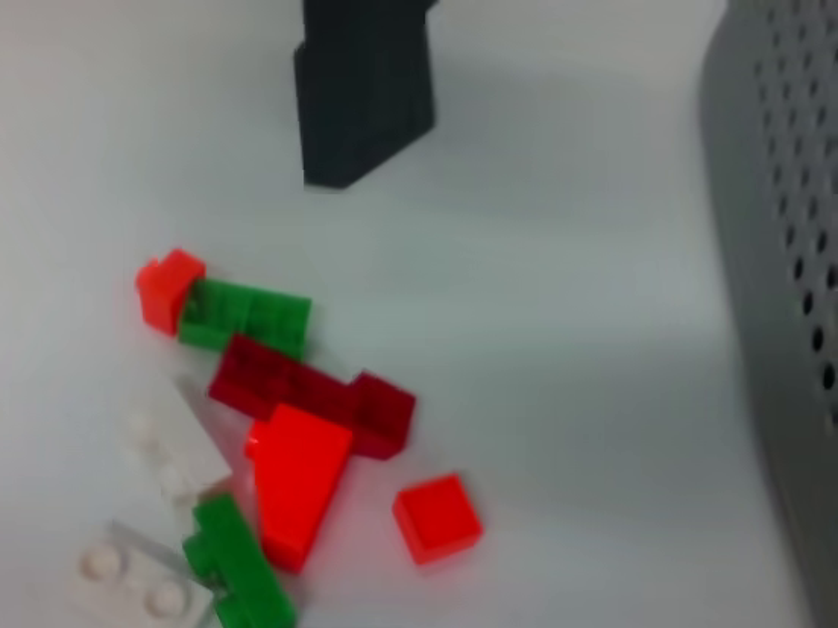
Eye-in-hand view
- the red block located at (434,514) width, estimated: 0.017 metres
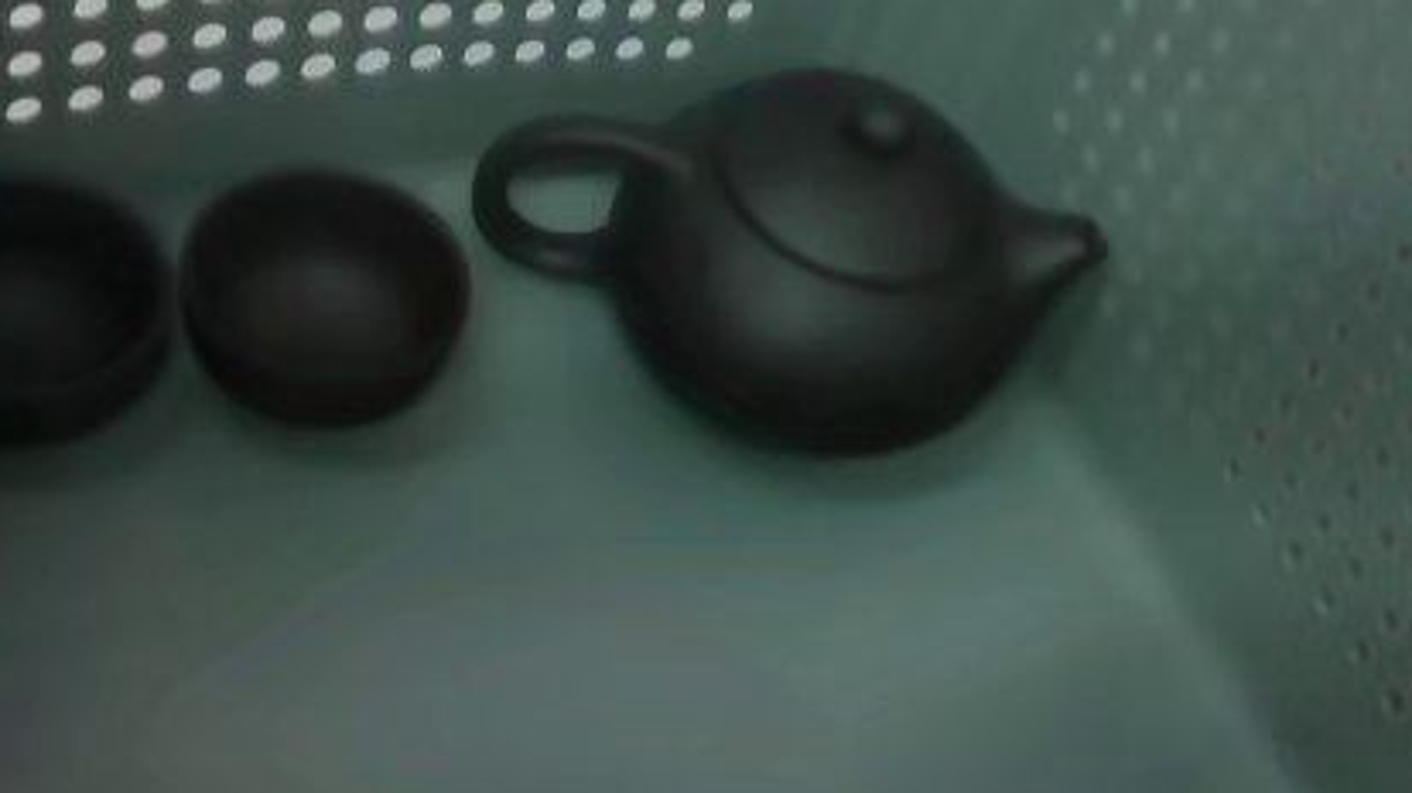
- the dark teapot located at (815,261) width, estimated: 0.085 metres
